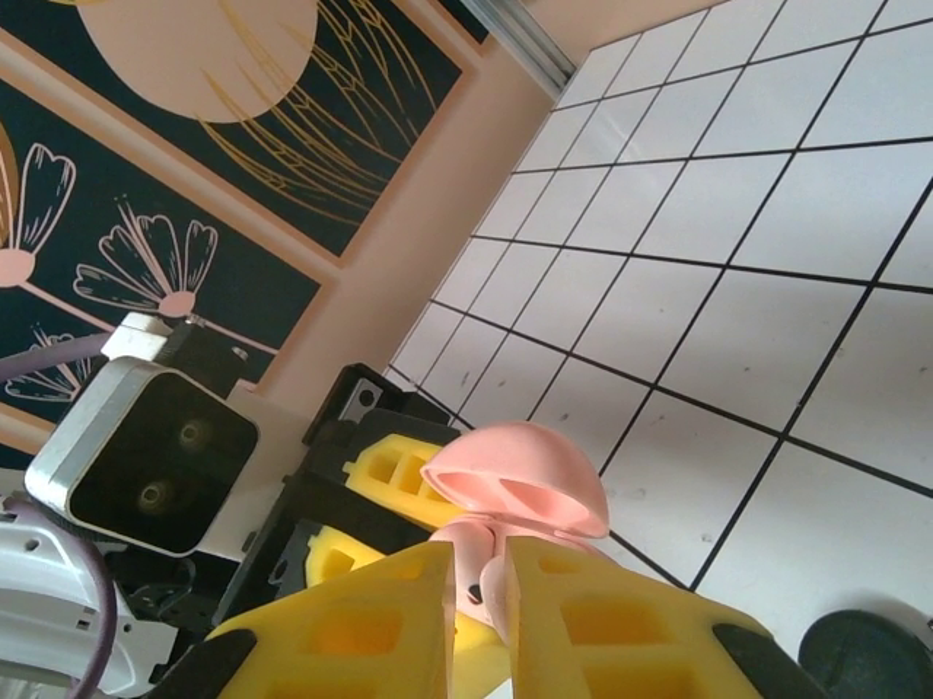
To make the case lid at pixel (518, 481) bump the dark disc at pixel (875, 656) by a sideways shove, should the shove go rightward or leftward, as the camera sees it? Rightward
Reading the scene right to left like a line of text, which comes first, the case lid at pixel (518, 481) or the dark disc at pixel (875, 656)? The dark disc
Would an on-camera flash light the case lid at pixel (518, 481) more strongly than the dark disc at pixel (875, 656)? Yes
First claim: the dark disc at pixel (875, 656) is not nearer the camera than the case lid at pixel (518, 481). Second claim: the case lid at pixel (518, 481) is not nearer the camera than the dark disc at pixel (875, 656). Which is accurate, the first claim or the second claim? The first claim
